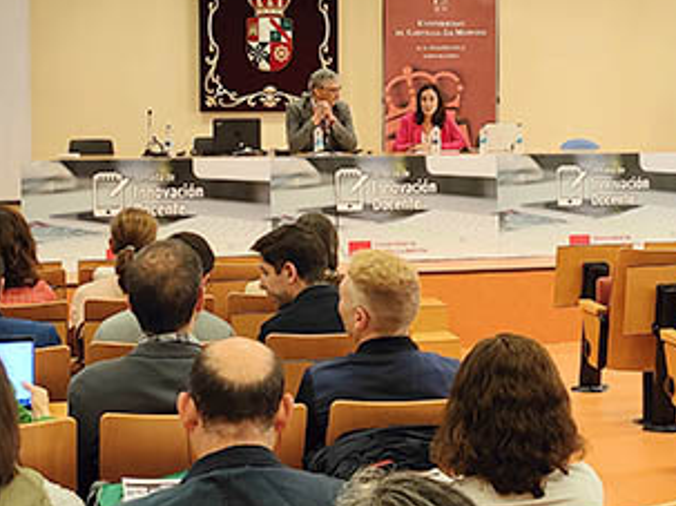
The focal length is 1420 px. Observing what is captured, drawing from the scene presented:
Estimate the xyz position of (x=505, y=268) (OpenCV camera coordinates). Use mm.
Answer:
(1078, 101, 9066)

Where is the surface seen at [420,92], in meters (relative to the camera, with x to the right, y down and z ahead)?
(0.73, -1.41, 12.52)

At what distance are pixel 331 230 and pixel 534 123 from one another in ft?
26.8

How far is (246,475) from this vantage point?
8.41 ft

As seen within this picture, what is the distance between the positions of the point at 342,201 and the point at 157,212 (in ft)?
3.78

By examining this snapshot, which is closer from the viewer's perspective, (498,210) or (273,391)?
(273,391)

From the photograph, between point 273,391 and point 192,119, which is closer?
point 273,391

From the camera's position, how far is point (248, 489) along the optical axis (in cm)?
255

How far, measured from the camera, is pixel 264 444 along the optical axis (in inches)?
108

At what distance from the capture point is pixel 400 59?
42.5ft

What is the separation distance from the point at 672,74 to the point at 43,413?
1091 centimetres

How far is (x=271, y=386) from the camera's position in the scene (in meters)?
2.71

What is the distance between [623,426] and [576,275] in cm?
112

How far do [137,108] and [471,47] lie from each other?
3.08 meters

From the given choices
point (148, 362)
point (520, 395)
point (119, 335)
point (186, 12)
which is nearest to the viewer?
point (520, 395)

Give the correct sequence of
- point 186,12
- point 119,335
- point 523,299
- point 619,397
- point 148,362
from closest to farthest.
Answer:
point 148,362, point 119,335, point 619,397, point 523,299, point 186,12

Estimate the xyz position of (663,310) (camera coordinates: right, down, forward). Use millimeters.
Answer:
(1525, 270, 6536)

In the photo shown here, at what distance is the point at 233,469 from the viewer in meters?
2.59

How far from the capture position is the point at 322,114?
30.2 ft

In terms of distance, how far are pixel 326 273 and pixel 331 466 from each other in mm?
2020

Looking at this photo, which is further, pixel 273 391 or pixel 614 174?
pixel 614 174

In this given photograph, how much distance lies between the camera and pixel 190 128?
1271cm

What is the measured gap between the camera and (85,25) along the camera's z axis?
1244 cm
